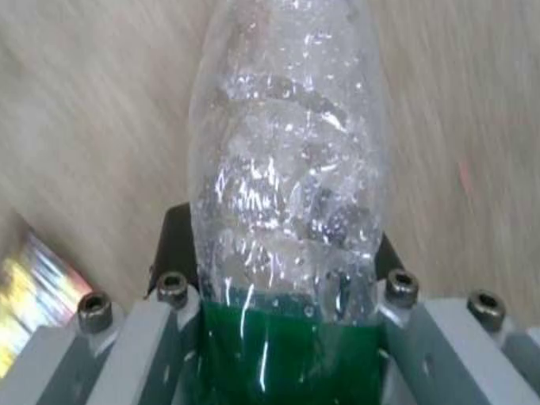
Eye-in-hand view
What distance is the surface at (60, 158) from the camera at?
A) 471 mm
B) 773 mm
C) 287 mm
C
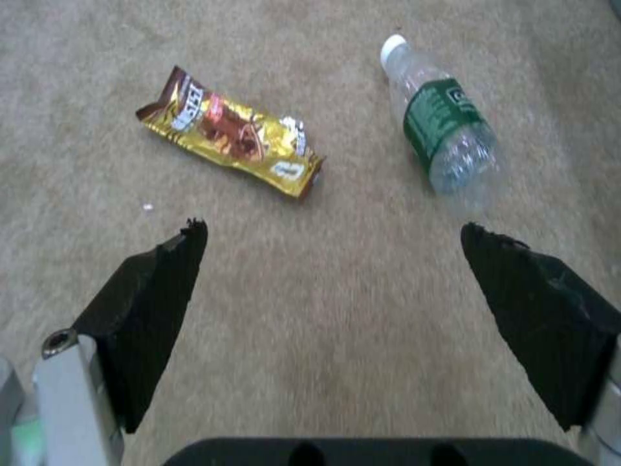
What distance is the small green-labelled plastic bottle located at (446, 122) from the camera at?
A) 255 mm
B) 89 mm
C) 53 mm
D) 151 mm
A
